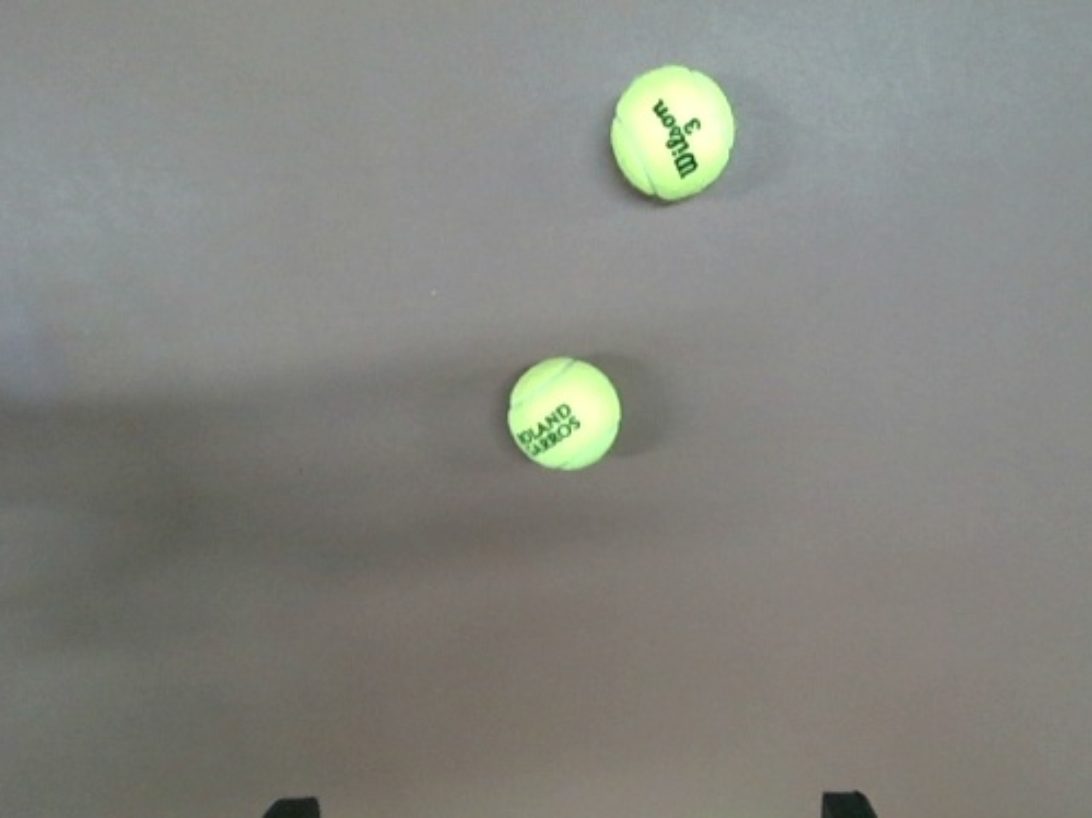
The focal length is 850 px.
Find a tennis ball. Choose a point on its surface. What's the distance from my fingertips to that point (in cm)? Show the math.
Where the fingertips would meet: pixel (573, 810), depth: about 16.4 cm
Tennis ball: pixel (675, 125), depth: about 44.3 cm
Forward = object depth - fingertip depth = 44.3 - 16.4 = 27.9 cm
Right of the fingertips: about 3.5 cm
Down from the fingertips: about -25.7 cm
Straight-line distance = sqrt(forward^2 + right^2 + down^2) = sqrt(27.9^2 + 3.5^2 + (-25.7)^2) = 38.1 cm
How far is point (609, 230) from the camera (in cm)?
52.1
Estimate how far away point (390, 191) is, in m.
0.514
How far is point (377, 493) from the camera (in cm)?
57.6
